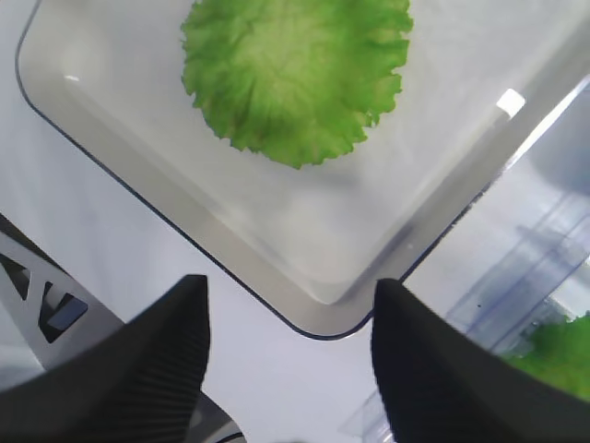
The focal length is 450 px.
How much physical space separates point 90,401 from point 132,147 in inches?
9.50

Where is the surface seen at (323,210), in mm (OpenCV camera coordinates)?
(14, 2, 255)

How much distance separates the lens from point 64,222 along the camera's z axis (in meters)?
0.309

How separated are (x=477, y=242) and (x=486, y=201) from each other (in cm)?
2.2

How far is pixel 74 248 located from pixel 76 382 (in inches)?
10.65

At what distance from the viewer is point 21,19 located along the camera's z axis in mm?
289

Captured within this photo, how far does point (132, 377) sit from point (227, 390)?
0.247 m

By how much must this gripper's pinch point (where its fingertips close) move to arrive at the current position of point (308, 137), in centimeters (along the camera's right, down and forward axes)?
(0.6, -6.1, 10.6)

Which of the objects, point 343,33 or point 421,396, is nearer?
point 421,396

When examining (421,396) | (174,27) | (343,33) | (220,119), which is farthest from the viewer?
(174,27)

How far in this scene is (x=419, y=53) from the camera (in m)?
0.225

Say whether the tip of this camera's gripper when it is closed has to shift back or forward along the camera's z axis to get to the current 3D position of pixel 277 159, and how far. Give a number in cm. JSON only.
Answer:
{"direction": "forward", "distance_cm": 11.0}

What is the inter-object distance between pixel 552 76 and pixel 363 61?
89 mm

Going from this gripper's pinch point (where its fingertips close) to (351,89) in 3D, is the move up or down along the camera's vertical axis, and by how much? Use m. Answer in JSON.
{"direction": "up", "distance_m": 0.082}

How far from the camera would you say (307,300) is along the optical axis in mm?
263

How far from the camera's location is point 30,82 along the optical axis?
0.882ft

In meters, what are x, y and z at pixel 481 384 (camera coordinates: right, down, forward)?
(0.028, 0.027, 0.070)

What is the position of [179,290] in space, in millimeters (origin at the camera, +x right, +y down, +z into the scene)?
(-28, 19, 105)

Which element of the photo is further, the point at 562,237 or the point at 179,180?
the point at 179,180

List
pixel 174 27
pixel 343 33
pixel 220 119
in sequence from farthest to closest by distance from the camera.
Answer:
1. pixel 174 27
2. pixel 220 119
3. pixel 343 33

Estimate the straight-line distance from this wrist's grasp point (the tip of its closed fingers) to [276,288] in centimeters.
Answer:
13.8

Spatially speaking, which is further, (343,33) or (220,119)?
(220,119)

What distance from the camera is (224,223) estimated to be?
10.77 inches

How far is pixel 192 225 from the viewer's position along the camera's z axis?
262 mm

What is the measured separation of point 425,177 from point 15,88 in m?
0.269

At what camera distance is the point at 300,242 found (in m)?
0.262

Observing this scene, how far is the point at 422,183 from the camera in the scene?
0.236 m
